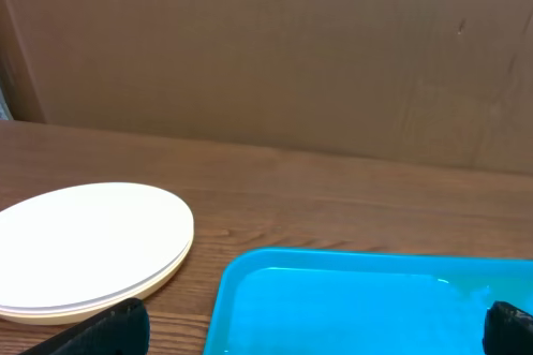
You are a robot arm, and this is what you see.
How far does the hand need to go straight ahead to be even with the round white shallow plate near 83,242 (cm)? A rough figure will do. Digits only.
21

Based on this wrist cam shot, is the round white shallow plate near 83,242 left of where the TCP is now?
yes

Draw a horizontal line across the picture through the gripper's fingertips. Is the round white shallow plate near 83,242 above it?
yes

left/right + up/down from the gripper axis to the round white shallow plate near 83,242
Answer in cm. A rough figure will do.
23 to the left / 12 down

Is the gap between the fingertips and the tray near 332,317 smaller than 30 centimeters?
yes

